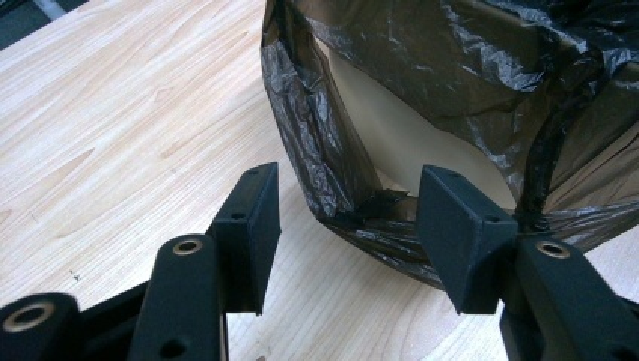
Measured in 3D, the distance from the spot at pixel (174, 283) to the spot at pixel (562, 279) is 2.9 inches.
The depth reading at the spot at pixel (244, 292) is 3.2 inches.
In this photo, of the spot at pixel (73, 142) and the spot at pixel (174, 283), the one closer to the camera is the spot at pixel (174, 283).
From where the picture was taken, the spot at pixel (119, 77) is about 12.1 inches away.
